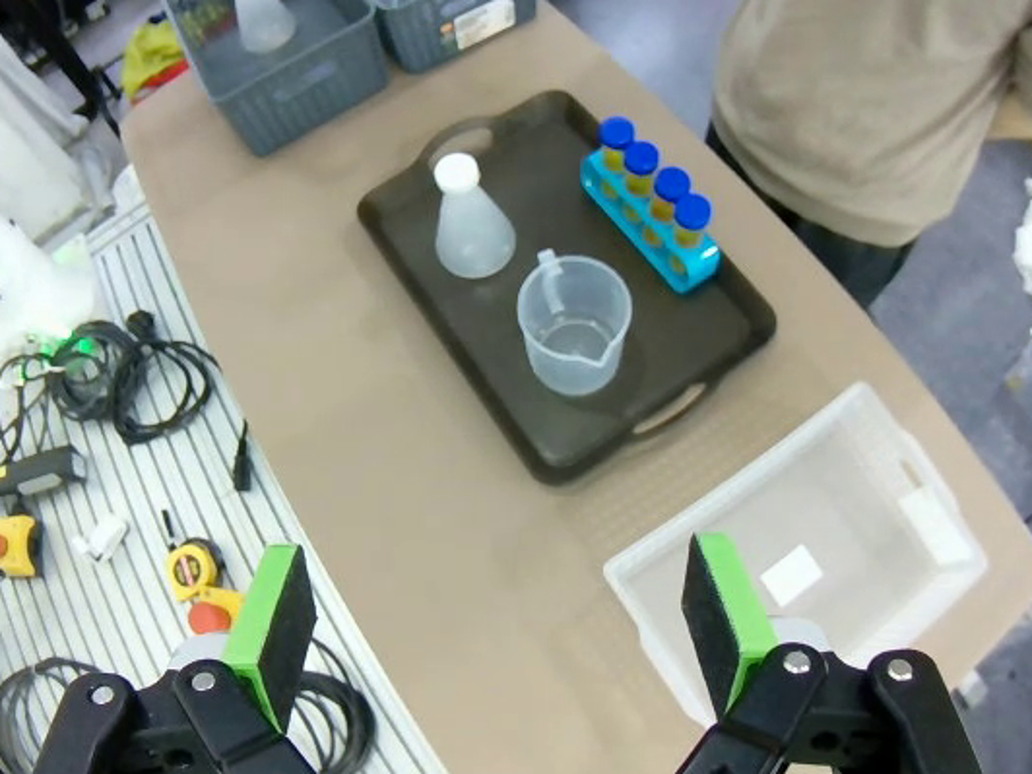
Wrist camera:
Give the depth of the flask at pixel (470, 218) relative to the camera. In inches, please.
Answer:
25.8 in
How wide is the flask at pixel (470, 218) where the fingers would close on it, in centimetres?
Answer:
6.2 cm
